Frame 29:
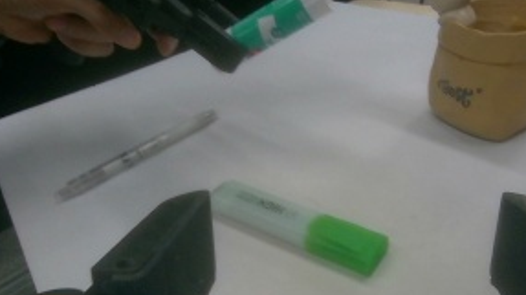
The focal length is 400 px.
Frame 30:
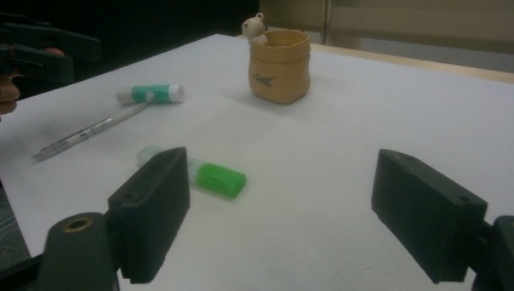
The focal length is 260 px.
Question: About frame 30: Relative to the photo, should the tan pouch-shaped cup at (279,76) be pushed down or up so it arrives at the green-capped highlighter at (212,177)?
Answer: down

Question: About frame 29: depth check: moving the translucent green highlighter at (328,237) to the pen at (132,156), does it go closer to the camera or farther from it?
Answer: farther

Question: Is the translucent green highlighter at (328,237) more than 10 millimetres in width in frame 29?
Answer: yes

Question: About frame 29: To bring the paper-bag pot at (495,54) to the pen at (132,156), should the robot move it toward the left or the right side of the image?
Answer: left

